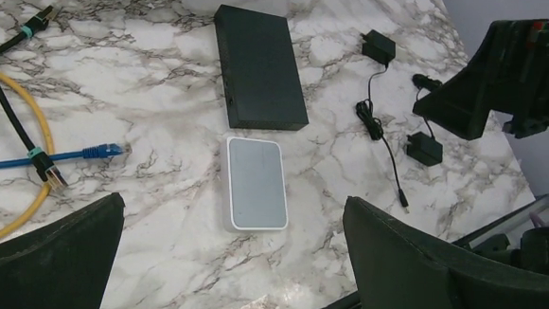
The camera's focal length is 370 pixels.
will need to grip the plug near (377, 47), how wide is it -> ~40 mm
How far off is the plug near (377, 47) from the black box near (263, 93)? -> ~250 mm
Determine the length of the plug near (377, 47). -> ~58 mm
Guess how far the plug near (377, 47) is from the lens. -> ~585 mm
